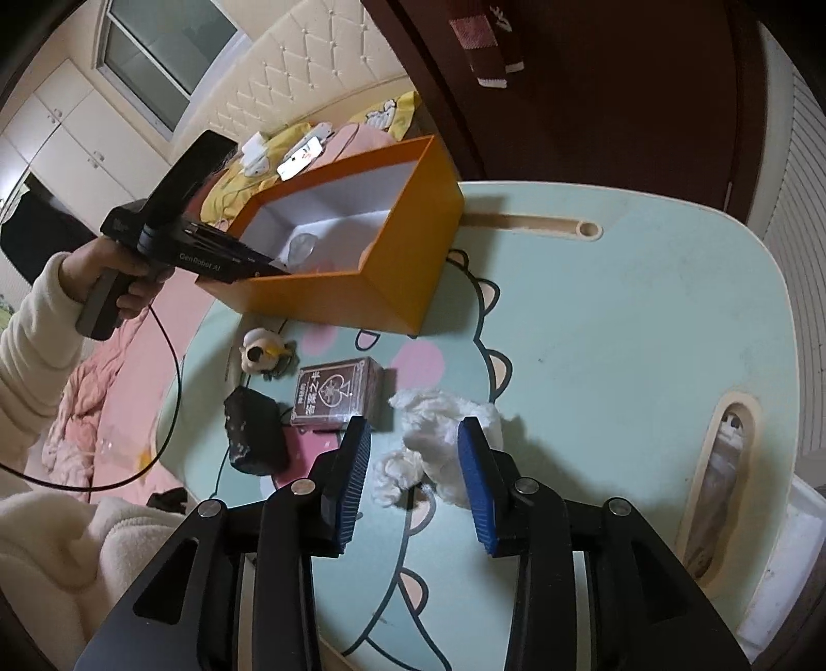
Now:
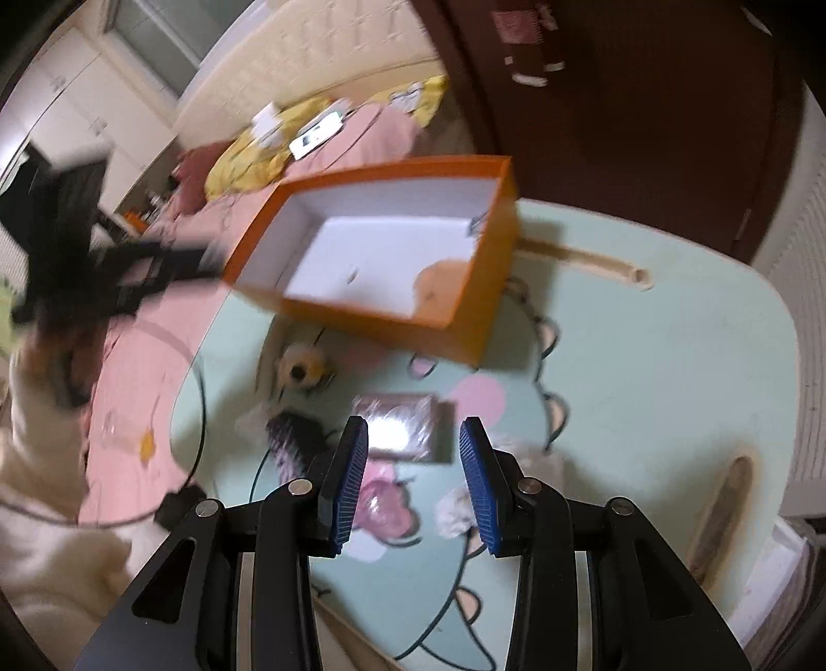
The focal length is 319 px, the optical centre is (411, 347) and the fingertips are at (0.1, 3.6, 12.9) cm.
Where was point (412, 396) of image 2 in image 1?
[349, 362]
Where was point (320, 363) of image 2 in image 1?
[276, 344]
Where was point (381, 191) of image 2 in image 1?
[334, 190]
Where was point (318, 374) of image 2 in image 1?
[275, 356]
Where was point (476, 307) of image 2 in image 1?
[398, 267]
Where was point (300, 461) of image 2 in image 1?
[245, 432]
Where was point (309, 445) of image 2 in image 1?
[263, 421]
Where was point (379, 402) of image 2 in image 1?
[319, 372]
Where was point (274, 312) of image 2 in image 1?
[243, 309]
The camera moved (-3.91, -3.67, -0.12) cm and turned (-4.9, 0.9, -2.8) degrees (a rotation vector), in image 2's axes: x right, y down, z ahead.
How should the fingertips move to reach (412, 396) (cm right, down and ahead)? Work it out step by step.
In image 1: (349, 362)
Lens distortion: small
Corrected for the turn = (349, 362) rotated by (4.9, -0.9, 2.8) degrees = (344, 332)
Disparity in x = 344 - 412 = -68 px
Pixels from centre = 344 - 411 = -67 px
Depth = (focal length × move right - pixels from centre × move ahead) / disparity = (319 × (-3.91) - (-67) × (-0.12)) / (-68) = (-1247.29 - 8.04) / (-68) = -1255.33 / (-68) = 18.5 cm
Right of the camera = (x - centre x) × depth / focal length = (412 - 411) × 18.5 / 319 = 0.1 cm
Down from the camera = (y - centre y) × depth / focal length = (396 - 347) × 18.5 / 319 = 2.8 cm
From the fingertips = (right, down, depth) - fingertips = (0.1, 2.8, 18.5) - (0.1, 3.6, 12.9) = (0.0, -0.8, 5.6) cm
Between the fingers? no
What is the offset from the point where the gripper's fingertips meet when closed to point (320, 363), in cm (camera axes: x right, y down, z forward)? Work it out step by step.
In image 1: (276, 344)
Lens distortion: small
Corrected for the turn = (276, 344) rotated by (4.9, -0.9, 2.8) degrees = (270, 310)
Disparity in y = 310 - 363 = -53 px
Pixels from centre = 310 - 347 = -37 px
Depth = (focal length × move down - pixels from centre × move ahead) / disparity = (319 × (-3.67) - (-37) × (-0.12)) / (-53) = (-1170.73 - 4.44) / (-53) = -1175.17 / (-53) = 22.2 cm
Right of the camera ≈ -6.5 cm
Down from the camera ≈ 1.1 cm
From the fingertips = (right, down, depth) - fingertips = (-6.5, 1.1, 22.2) - (0.1, 3.6, 12.9) = (-6.6, -2.5, 9.3) cm
Between the fingers? no
